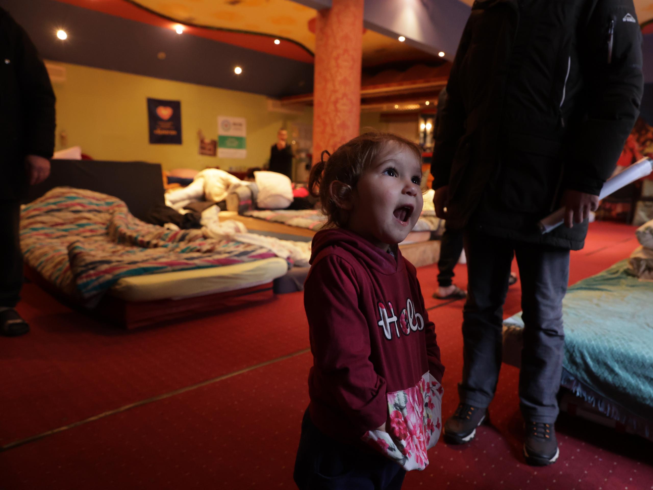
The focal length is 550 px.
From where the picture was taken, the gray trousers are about 2.0 m away.
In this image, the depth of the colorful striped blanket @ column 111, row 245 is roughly 3.7 m.
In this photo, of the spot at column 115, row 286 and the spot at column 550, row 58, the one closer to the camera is the spot at column 550, row 58.
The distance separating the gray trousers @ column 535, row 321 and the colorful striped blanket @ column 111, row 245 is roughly 2.9 m.
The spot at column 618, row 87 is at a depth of 1.8 m.
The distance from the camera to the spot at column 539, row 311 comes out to 2.0 m.
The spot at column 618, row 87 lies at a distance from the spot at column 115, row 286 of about 2.5 m.
